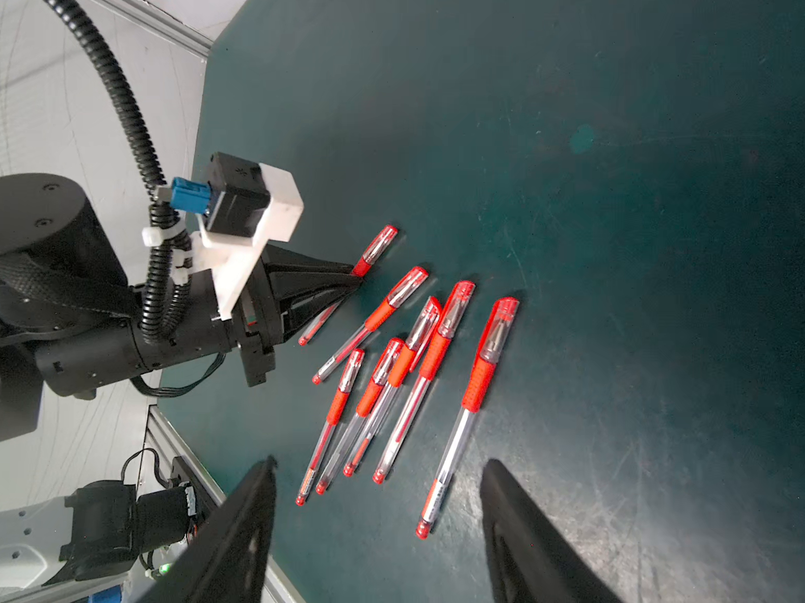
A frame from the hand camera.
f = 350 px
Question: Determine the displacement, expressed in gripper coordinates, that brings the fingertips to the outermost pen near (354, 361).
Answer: left by 14 millimetres / down by 89 millimetres / forward by 162 millimetres

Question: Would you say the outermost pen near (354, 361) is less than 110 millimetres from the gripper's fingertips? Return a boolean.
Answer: false

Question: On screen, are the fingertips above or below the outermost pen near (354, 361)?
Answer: below

